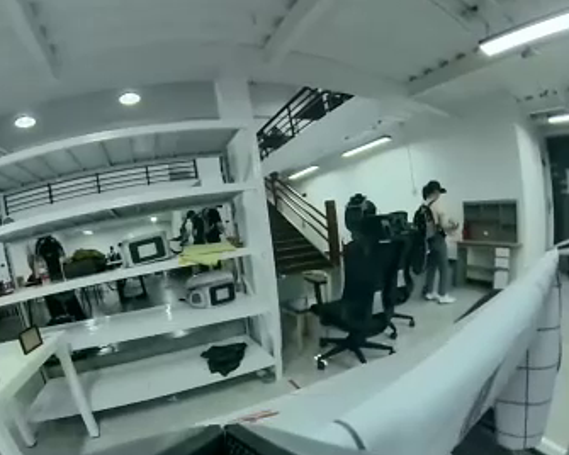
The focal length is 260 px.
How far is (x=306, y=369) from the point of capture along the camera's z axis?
187.8cm

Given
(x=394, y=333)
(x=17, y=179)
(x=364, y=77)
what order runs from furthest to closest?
(x=364, y=77), (x=394, y=333), (x=17, y=179)

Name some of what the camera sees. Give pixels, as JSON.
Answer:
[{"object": "cloth", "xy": [432, 399]}]

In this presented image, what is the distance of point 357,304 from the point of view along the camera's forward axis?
69.15 inches

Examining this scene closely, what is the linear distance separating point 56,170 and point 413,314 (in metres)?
3.789

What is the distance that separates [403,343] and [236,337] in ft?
5.123

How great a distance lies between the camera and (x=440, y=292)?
3.525 meters

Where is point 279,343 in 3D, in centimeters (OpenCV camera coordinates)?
(-1.1, 84.6, 177.2)

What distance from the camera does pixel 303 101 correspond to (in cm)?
564.4

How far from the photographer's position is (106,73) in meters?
1.787

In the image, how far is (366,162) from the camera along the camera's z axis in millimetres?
5586

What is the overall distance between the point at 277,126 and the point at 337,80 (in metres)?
4.043

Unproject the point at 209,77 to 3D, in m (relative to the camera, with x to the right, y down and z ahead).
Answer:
(-0.616, -1.428, 2.281)

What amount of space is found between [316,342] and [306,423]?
1962mm

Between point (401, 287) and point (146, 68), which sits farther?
point (401, 287)

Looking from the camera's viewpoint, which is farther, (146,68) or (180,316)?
(146,68)

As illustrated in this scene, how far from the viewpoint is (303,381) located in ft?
5.650

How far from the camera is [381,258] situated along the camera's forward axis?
5.655 ft
